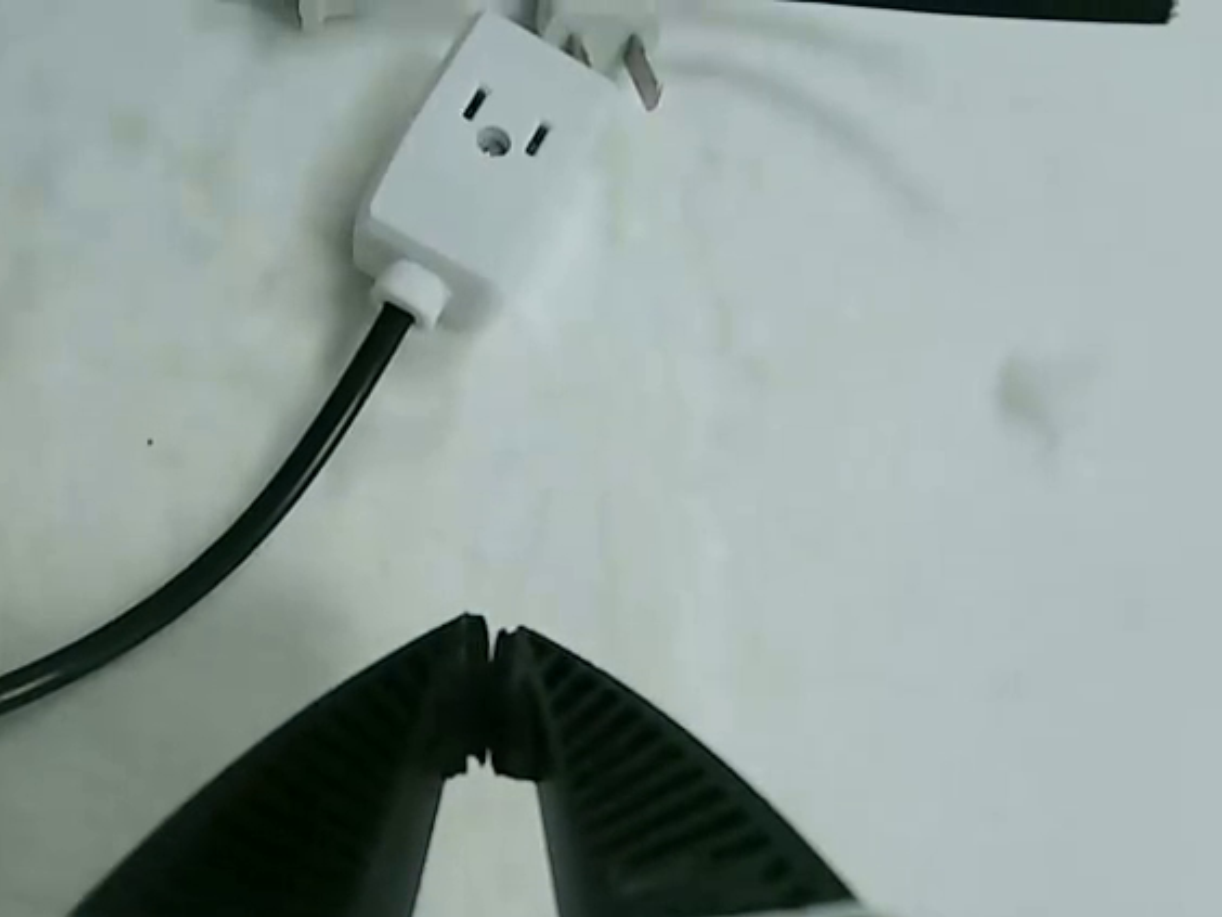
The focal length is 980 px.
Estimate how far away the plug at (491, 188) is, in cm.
15.8
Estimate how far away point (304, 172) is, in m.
0.17
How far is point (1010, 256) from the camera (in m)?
0.21
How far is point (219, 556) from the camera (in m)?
0.15
